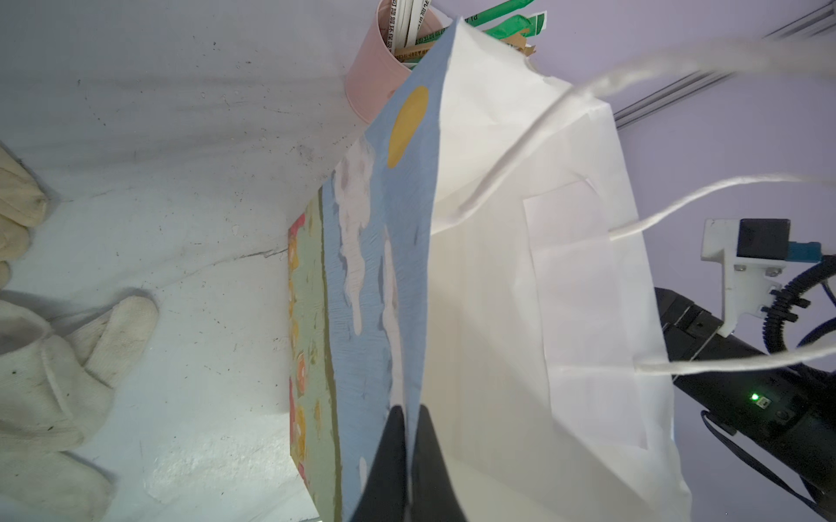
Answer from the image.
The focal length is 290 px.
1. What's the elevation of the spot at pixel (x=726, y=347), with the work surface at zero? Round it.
0.28 meters
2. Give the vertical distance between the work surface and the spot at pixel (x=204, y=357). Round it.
0.00 meters
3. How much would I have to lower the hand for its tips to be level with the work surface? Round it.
0.28 meters
